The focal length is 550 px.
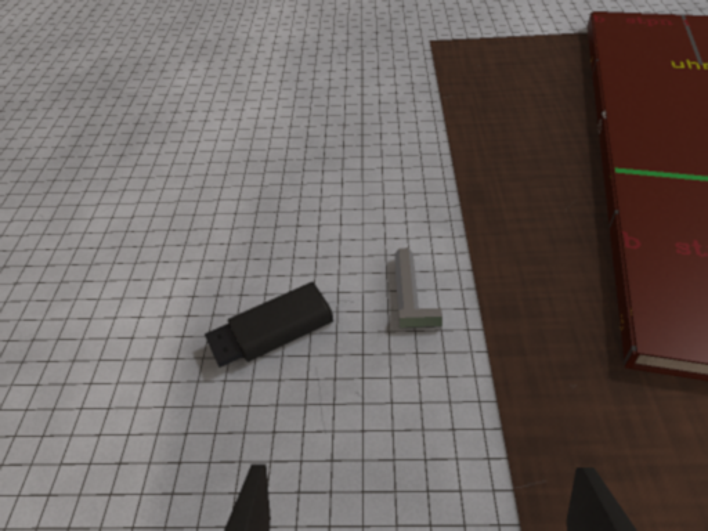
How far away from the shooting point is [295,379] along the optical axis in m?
0.18

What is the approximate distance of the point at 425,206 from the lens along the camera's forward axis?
0.781 feet

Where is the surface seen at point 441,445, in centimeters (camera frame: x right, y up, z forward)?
(2.7, -5.5, 16.6)

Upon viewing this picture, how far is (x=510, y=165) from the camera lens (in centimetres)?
25.3

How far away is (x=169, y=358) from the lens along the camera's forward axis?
7.58 inches

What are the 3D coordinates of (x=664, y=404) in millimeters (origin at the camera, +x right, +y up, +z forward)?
(96, -43, 170)

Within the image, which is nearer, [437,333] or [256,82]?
[437,333]

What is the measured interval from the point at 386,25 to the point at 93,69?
18.6cm

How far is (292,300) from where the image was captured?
0.20 metres

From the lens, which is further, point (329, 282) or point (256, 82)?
point (256, 82)

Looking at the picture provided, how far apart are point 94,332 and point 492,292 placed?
0.15 metres

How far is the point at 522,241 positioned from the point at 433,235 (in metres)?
0.04

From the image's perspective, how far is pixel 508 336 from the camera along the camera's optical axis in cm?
19.0

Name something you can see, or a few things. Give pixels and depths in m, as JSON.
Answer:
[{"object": "hex key", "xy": [410, 295], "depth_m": 0.197}, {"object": "plug", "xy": [270, 325], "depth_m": 0.188}]

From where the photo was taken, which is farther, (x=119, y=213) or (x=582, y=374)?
(x=119, y=213)

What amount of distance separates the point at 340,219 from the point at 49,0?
1.112 ft

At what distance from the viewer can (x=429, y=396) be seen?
17.7 centimetres

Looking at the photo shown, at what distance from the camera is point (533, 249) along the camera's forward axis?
217 mm
